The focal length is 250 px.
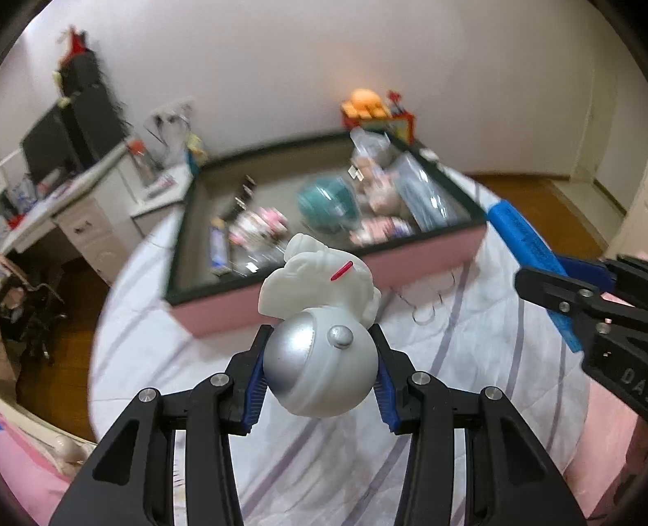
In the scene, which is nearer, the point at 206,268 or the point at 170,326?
the point at 170,326

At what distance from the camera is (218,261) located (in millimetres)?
223

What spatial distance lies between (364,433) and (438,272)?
15.5cm

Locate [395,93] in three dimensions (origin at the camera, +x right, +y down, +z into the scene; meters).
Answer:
(0.392, -0.910, 1.096)

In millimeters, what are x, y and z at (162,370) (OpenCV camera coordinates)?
(-140, 93, 172)

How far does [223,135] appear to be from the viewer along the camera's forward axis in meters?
1.111

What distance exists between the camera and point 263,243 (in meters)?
0.236

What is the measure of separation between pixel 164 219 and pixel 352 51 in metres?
1.207

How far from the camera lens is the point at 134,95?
78.2 cm

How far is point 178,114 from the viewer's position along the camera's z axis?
3.114ft

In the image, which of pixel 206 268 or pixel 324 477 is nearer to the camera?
pixel 324 477

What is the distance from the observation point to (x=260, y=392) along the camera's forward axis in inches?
3.16

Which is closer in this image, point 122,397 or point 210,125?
point 122,397

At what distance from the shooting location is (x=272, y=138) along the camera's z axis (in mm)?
1194

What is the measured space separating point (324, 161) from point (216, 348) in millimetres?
290

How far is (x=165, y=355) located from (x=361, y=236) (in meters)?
0.207

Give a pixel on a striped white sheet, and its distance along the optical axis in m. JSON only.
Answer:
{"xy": [323, 447], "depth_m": 0.133}

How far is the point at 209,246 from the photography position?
26.4 centimetres
